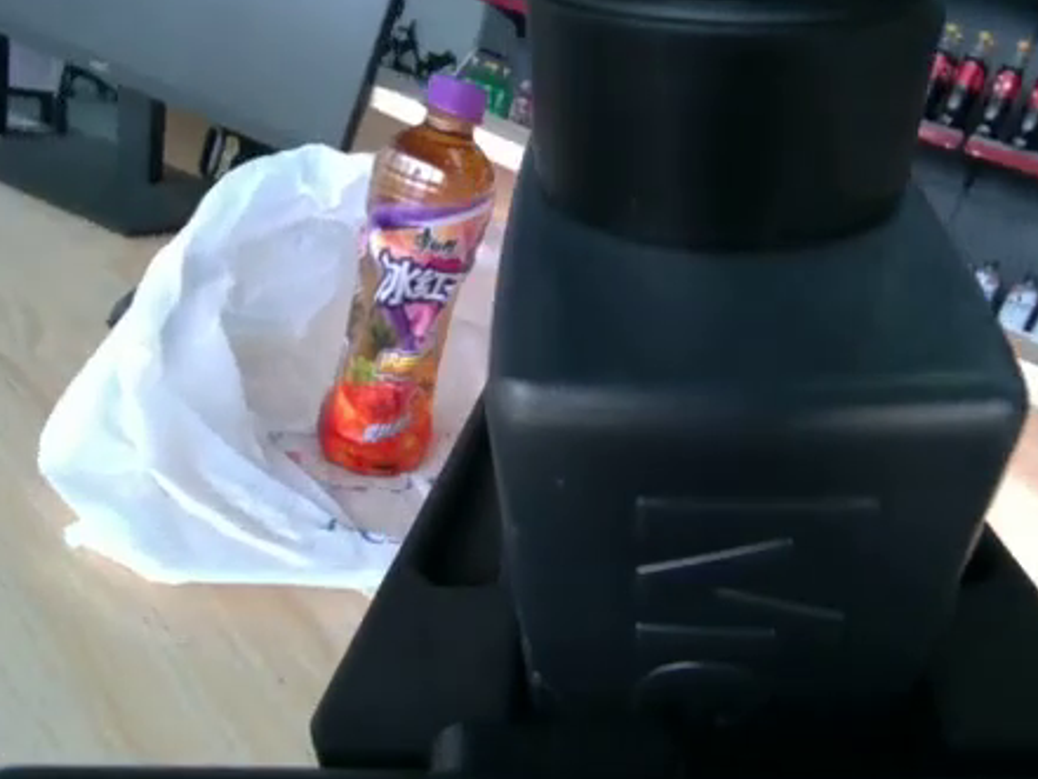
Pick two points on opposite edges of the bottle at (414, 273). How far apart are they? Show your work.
Physical size: about 21.5 cm
Edge pixels: (372, 472), (456, 79)
Size in the image = sqrt((456 - 372)^2 + (472 - 79)^2) = 402 px
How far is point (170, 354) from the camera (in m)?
0.366
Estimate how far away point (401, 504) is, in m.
0.416
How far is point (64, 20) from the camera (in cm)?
69.9
